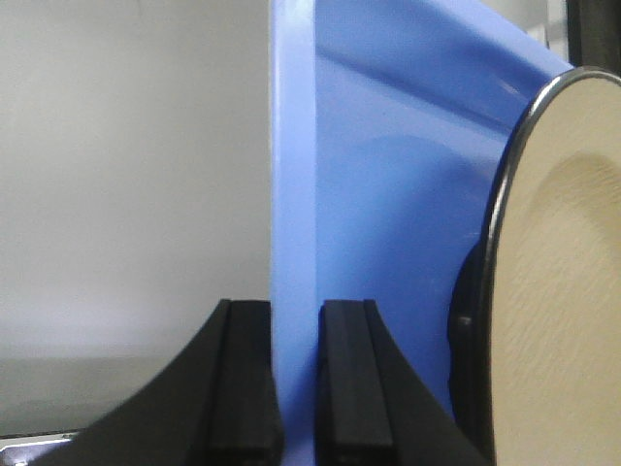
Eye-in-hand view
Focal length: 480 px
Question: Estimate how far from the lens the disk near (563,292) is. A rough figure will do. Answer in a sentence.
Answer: The disk near (563,292) has a depth from the camera of 0.21 m.

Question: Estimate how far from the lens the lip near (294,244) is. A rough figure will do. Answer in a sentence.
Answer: The lip near (294,244) has a depth from the camera of 0.11 m.

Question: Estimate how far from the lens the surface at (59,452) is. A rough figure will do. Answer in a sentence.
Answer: The surface at (59,452) has a depth from the camera of 0.06 m.

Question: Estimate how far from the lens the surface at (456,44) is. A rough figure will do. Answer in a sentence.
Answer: The surface at (456,44) has a depth from the camera of 0.18 m.

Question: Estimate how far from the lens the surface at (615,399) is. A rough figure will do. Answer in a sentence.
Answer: The surface at (615,399) has a depth from the camera of 0.24 m.

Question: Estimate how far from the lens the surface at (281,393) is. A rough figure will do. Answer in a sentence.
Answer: The surface at (281,393) has a depth from the camera of 0.10 m.

